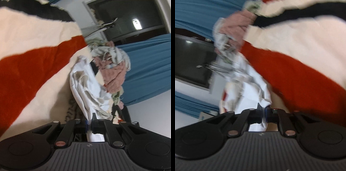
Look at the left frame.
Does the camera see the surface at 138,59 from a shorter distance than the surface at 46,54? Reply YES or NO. NO
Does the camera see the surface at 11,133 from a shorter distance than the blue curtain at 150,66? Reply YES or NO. YES
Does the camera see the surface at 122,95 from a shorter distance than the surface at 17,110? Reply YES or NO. NO
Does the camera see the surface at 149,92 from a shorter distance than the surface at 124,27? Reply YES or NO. NO
